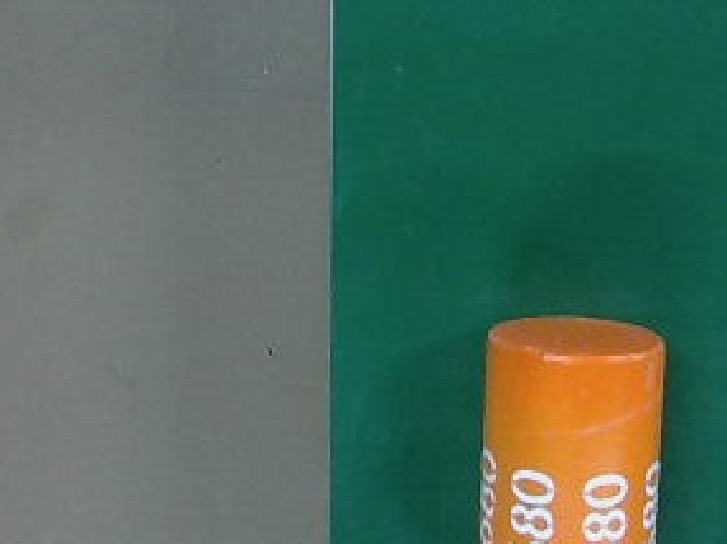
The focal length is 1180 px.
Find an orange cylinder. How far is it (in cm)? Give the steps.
Location: (573, 382)
Edges: (482, 488), (657, 496)
Span in the image = √((657 − 482)² + (496 − 488)²) = 175 px
True span ≈ 4.6 cm
Distance = focal length × true span / span in the image = 1180 × 4.6 / 175 = 31.0 cm
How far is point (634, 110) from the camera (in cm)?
31.2
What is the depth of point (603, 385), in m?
0.287
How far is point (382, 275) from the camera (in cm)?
32.2
